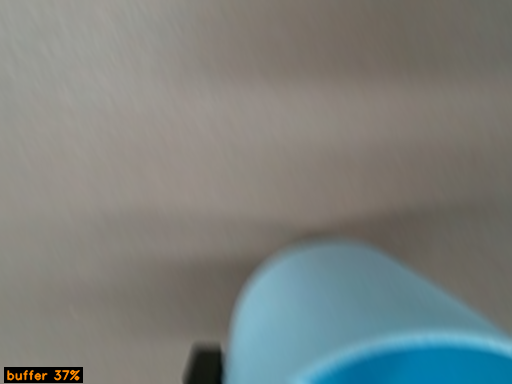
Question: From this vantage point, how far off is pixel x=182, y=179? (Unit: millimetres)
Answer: About 204 millimeters

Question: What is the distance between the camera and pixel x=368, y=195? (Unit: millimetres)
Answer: About 201 millimeters

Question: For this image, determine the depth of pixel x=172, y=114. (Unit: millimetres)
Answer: About 199 millimeters

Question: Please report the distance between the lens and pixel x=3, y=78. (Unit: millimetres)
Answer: About 199 millimeters

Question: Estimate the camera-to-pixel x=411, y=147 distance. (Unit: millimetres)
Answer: About 196 millimeters

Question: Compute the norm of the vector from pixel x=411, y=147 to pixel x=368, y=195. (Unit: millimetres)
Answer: About 21 millimeters

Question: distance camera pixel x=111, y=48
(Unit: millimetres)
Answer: About 195 millimeters

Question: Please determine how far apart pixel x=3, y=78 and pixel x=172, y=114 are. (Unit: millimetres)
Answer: About 55 millimeters

